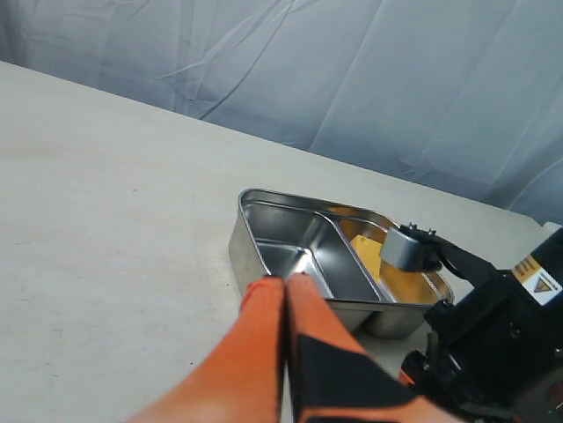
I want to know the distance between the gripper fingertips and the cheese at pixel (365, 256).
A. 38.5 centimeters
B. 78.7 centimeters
A.
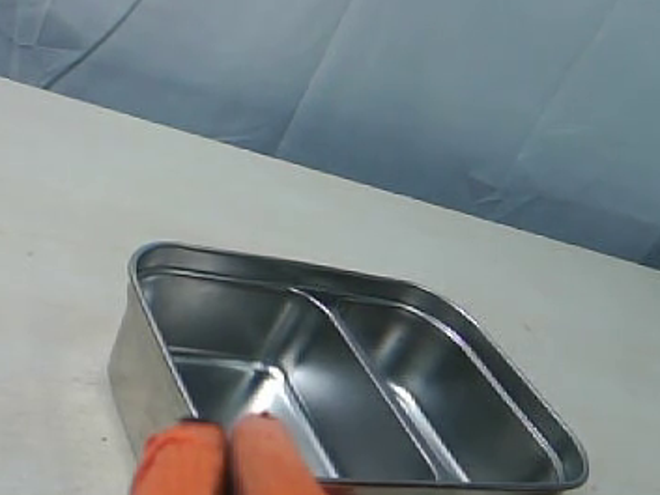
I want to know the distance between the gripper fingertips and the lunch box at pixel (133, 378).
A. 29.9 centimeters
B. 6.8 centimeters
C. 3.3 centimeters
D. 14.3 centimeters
A.
